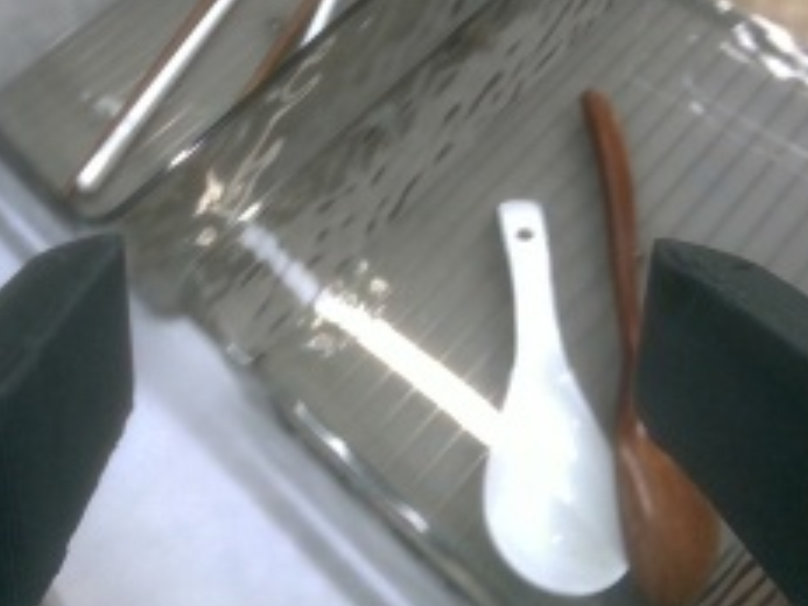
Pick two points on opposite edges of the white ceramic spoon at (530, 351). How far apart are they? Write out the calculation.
True span: about 12.7 cm
Edges: (510, 205), (563, 593)
Span in pixels = sqrt((563 - 510)^2 + (593 - 205)^2) = 392 px
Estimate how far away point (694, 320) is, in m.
0.09
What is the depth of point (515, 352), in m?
0.24
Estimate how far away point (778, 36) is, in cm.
30.9
